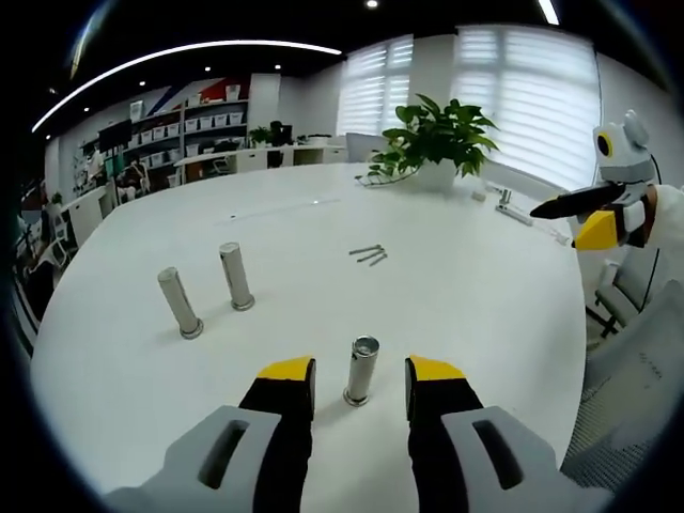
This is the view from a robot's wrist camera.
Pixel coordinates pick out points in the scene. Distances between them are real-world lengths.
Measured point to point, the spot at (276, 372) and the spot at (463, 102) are 110.1 in apart.
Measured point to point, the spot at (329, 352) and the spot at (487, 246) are 14.3 in apart.
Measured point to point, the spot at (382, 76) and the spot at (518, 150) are 94.2 in apart.
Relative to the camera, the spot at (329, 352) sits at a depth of 6.8 in.
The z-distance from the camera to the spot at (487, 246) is 15.2 in.
